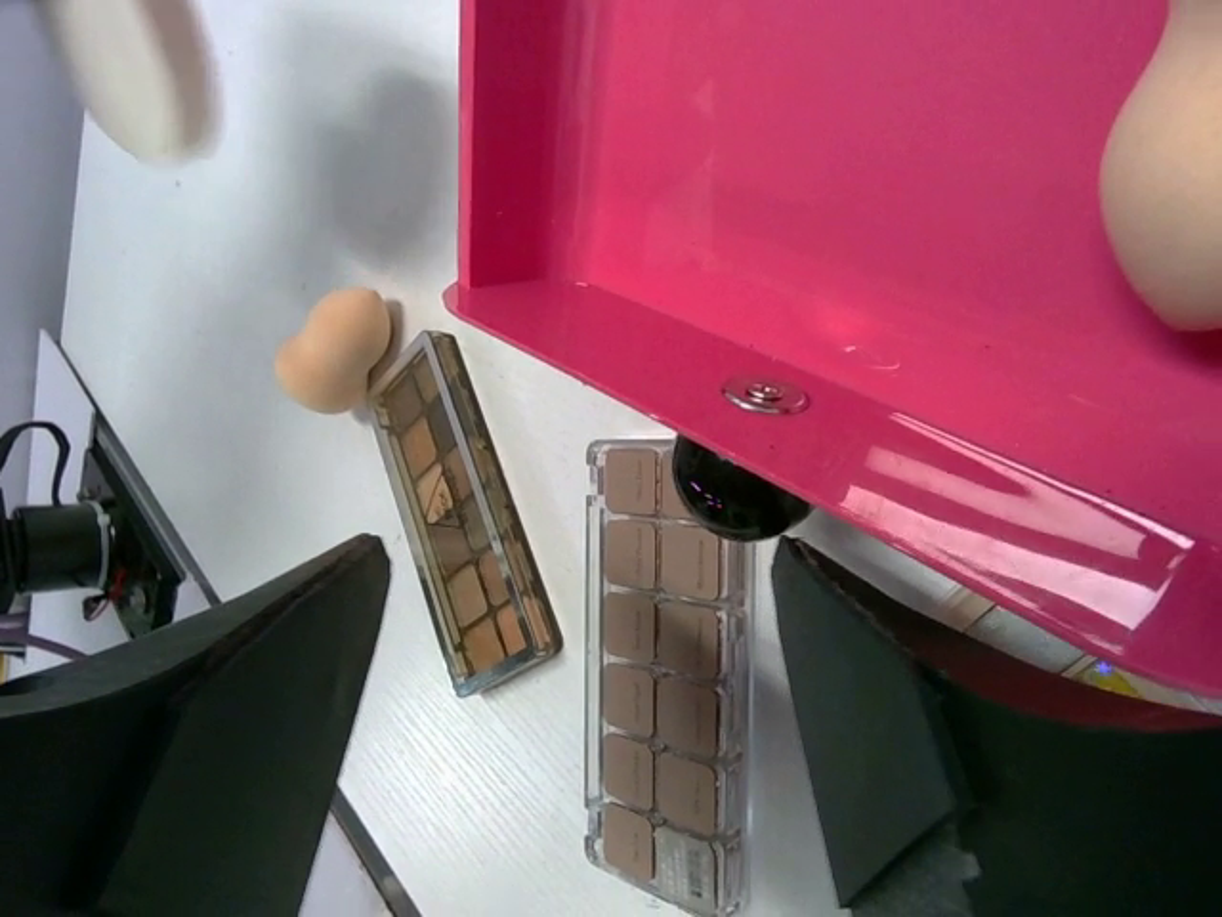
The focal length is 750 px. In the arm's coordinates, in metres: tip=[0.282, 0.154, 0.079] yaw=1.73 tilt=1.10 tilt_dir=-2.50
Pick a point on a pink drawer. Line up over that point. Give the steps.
Pink drawer: at (829, 199)
Where the gripper would land: (736, 539)
Gap right in the picture ~ 0.043 m
Gap up in the picture ~ 0.067 m
Picture right, in the arm's axes = (cos(yaw), sin(yaw)) = (cos(1.73), sin(1.73)) = (-0.159, 0.987)
Picture up, in the arm's axes = (-sin(yaw), cos(yaw)) = (-0.987, -0.159)
Move = gap right * picture right + gap up * picture up = 0.043 * (-0.159, 0.987) + 0.067 * (-0.987, -0.159) = (-0.073, 0.032) m
New position = tip + move = (0.282, 0.154) + (-0.073, 0.032) = (0.209, 0.186) m
Distance to move = sqrt((-0.073)**2 + 0.032**2) = 0.080 m
Already lined up (within 0.02 m)? 0.080 >= 0.02, so no
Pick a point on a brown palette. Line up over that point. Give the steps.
Brown palette: at (493, 621)
Where the gripper would land: (736, 539)
Gap right in the picture ~ -0.102 m
Gap up in the picture ~ -0.034 m
Picture right, in the arm's axes = (cos(yaw), sin(yaw)) = (cos(1.73), sin(1.73)) = (-0.159, 0.987)
Picture up, in the arm's axes = (-sin(yaw), cos(yaw)) = (-0.987, -0.159)
Move = gap right * picture right + gap up * picture up = -0.102 * (-0.159, 0.987) + (-0.034) * (-0.987, -0.159) = (0.050, -0.095) m
New position = tip + move = (0.282, 0.154) + (0.050, -0.095) = (0.332, 0.059) m
Distance to move = sqrt(0.050**2 + (-0.095)**2) = 0.107 m
Already lined up (within 0.02 m)? 0.107 >= 0.02, so no
